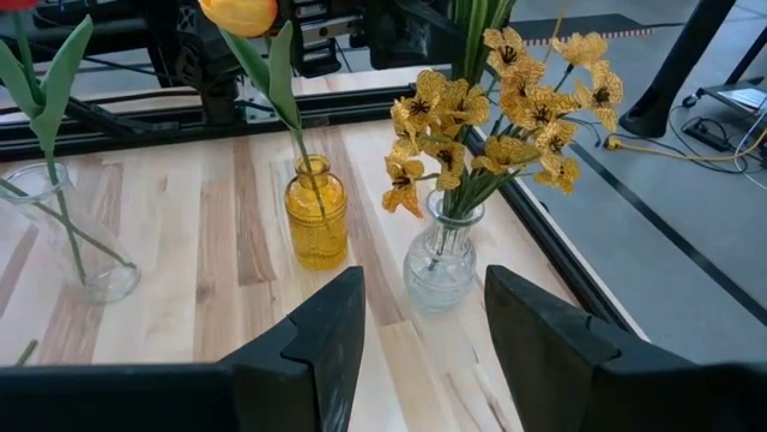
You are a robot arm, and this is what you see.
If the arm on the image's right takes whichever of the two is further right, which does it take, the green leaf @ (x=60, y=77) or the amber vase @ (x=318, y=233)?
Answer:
the amber vase
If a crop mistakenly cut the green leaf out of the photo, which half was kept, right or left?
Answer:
right
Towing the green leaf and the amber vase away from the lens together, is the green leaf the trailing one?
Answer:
yes
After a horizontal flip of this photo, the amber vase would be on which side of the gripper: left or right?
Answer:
right
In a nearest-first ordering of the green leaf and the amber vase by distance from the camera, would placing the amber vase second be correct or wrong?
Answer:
correct
